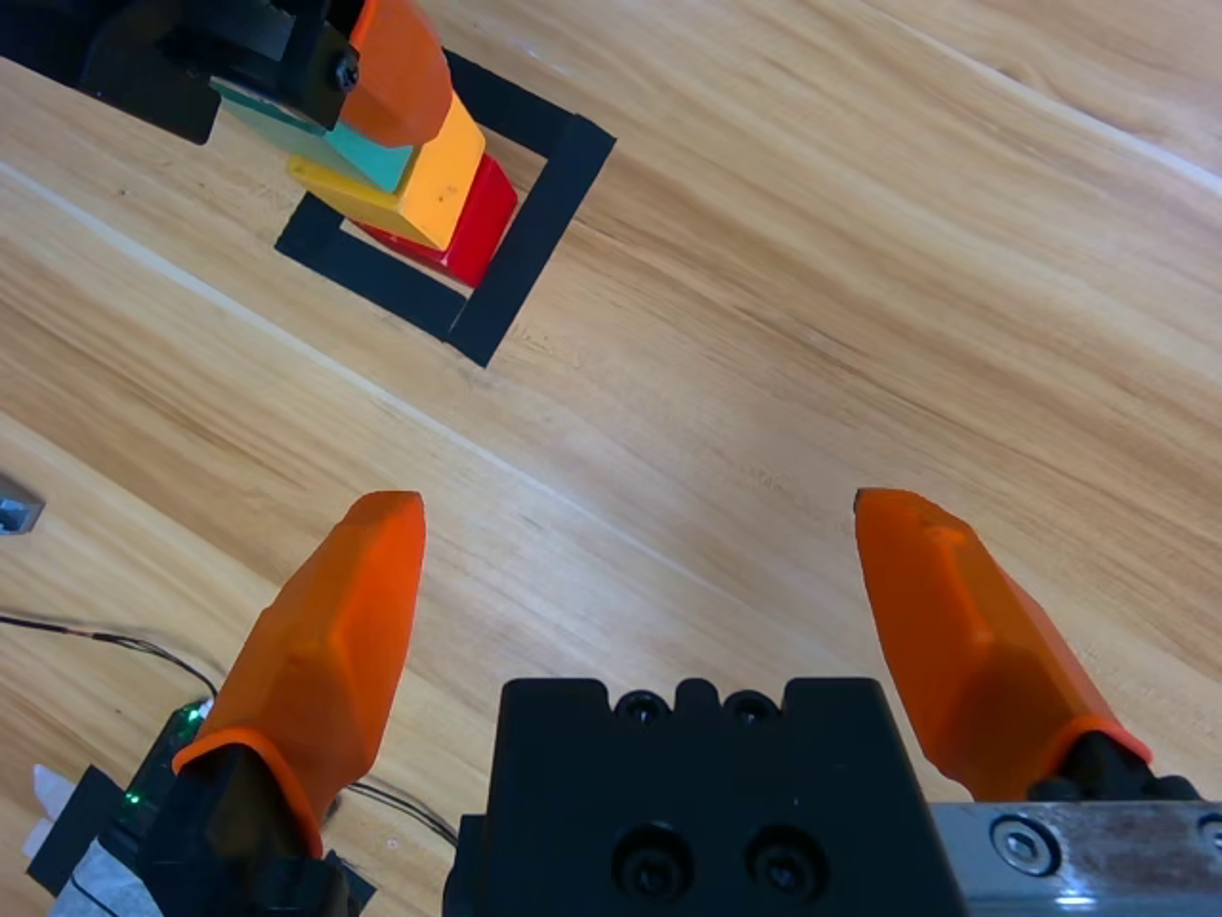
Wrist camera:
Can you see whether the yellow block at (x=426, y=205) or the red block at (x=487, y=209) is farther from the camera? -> The red block.
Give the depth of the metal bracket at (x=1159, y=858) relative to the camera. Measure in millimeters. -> Approx. 71 mm.
